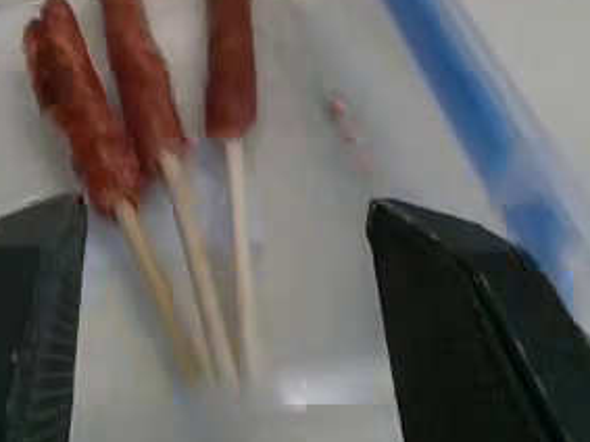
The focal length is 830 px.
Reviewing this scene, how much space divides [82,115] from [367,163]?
77 millimetres

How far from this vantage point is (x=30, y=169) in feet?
0.71

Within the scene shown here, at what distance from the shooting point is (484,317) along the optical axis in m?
0.07

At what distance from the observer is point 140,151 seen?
0.692ft

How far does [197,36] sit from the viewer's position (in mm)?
252

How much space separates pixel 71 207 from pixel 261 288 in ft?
0.37

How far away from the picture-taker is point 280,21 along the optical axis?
0.26m

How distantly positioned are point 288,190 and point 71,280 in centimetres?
13.6

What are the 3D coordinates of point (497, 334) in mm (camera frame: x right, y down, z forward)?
(17, 9, 72)

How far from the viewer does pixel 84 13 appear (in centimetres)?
25.5

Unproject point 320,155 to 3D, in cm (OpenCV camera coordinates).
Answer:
(0.6, -1.8, 22.7)

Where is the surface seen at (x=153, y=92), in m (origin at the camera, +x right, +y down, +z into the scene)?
(-0.039, -0.035, 0.219)

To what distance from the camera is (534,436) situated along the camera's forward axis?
0.217 feet

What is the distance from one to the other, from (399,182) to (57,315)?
156mm

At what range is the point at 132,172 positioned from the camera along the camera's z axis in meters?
0.20

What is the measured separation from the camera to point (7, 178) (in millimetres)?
213
